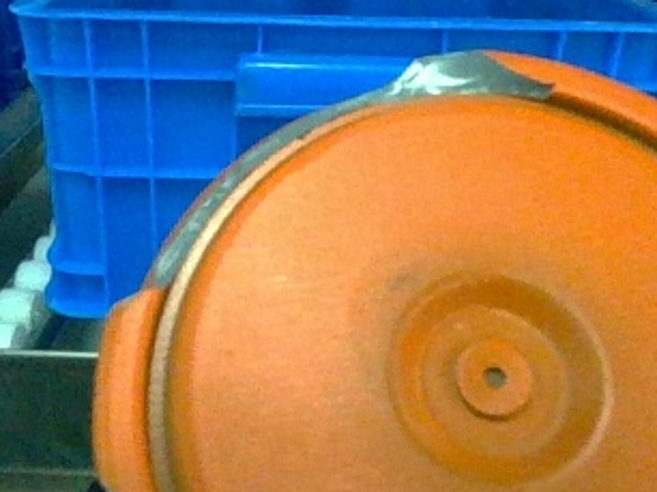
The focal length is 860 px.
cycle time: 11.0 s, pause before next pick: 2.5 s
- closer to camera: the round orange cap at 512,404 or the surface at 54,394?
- the round orange cap at 512,404
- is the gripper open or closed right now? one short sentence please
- can't tell, no gripper fingers or jaws are clearly visible.
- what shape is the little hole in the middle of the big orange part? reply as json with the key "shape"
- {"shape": "round"}
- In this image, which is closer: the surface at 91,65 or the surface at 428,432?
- the surface at 428,432
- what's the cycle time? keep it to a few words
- 11.0 s
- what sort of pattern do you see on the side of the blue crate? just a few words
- a grid of raised ribs
